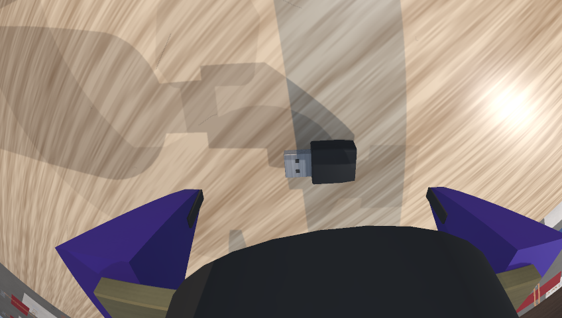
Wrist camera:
Given the USB stick seen at (323,161) and point (54,170), the farther one from the lens is point (54,170).
The depth of point (333,109) is 5 in.
The scene depth at point (209,203) is 6 in.
Seen from the camera, point (441,177) lies at a depth of 5 in.
The direct distance between the USB stick seen at (323,161) and point (54,170) works out to 7 in.
In this image, the depth of point (444,128) is roughly 5 in.
